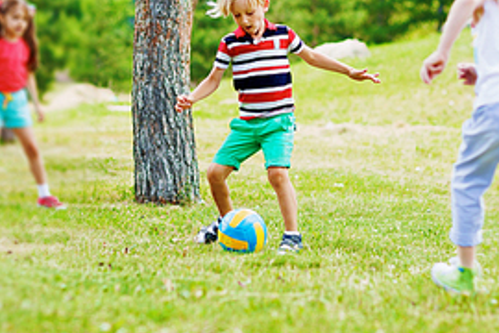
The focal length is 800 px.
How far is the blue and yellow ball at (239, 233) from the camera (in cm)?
507.4
